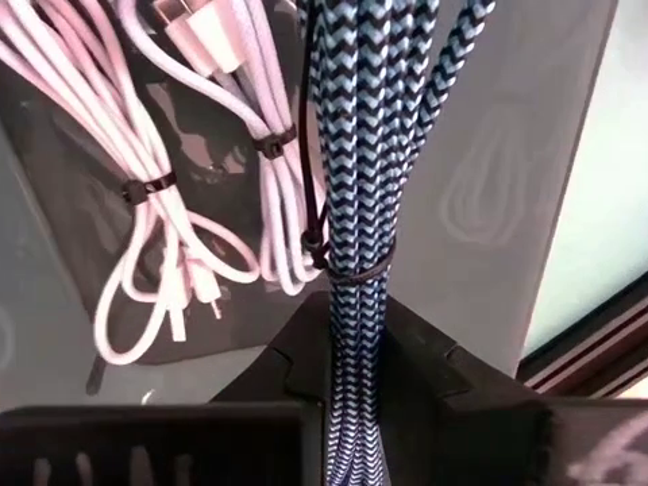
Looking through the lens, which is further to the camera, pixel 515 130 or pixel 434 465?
pixel 515 130

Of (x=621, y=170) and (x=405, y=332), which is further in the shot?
(x=621, y=170)

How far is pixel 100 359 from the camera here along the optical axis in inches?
7.40

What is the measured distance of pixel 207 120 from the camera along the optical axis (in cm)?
14.3

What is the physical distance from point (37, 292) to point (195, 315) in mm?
60

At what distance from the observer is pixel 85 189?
149 mm

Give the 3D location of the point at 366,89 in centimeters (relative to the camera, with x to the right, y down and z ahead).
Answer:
(0.6, -2.1, 6.1)

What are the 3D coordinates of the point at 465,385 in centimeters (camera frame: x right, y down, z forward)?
(2.0, 2.0, 6.2)

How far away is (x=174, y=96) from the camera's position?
0.14 meters

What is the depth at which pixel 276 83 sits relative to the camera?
132 millimetres

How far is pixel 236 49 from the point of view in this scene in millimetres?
122

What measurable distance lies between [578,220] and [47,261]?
0.22 m

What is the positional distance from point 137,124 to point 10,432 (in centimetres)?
10.6

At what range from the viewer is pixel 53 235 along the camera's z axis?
154 mm

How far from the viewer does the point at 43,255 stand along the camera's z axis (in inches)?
6.21

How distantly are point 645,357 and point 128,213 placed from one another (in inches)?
11.63

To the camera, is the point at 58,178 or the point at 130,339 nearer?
the point at 58,178

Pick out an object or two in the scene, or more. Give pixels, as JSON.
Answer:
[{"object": "dark tie", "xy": [351, 270]}]
